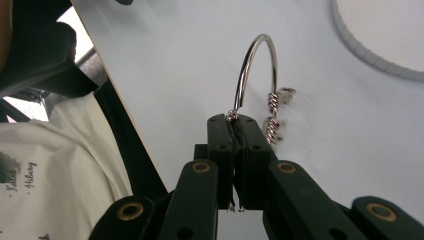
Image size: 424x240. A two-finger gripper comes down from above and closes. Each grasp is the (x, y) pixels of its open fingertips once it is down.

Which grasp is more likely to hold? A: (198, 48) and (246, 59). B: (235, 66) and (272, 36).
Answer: B

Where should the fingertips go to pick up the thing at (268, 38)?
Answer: [[230, 52], [284, 51]]

